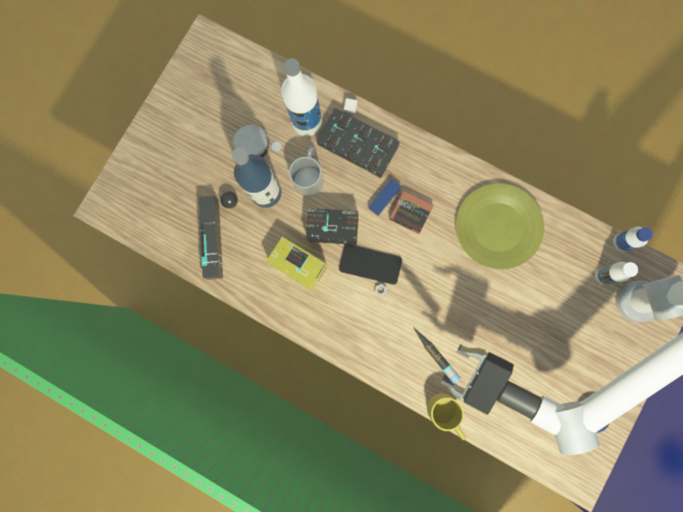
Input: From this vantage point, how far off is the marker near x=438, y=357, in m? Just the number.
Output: 1.11
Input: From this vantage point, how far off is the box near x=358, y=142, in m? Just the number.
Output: 1.38
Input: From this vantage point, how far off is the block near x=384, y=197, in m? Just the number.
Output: 1.38
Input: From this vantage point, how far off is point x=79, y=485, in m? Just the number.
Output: 1.97
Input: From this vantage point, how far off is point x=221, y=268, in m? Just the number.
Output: 1.38
